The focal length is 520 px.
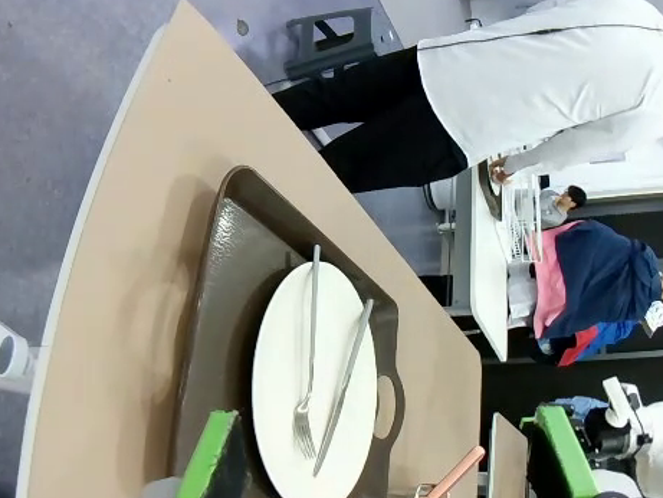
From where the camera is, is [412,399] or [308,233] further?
[412,399]

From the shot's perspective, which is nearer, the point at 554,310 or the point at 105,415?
the point at 105,415

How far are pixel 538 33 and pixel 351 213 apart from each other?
2.575ft

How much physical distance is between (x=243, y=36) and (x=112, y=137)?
1802 mm

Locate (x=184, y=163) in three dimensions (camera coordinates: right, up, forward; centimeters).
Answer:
(-11.6, 6.8, 39.8)

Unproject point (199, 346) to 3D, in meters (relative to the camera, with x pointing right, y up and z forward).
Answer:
(-0.102, -0.073, 0.388)

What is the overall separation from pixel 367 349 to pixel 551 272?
174.8cm

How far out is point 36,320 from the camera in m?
1.079

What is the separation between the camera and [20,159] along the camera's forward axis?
1076 mm

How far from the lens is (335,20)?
8.261 ft

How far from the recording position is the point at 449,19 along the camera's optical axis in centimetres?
549.8

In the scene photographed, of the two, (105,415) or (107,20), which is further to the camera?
(107,20)

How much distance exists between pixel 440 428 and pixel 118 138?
799 millimetres

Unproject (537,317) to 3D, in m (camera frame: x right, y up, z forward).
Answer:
(0.920, -0.303, 2.202)

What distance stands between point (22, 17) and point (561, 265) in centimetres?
218.8

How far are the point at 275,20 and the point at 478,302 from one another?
153.2cm

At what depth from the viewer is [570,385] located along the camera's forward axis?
14.166 feet

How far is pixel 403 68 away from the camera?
1.334m

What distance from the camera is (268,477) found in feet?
1.451

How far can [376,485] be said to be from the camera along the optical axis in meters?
0.612

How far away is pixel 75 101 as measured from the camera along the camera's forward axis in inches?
48.32

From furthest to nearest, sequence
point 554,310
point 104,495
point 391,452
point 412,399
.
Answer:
point 554,310
point 412,399
point 391,452
point 104,495

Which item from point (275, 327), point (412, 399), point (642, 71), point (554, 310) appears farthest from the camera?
point (554, 310)
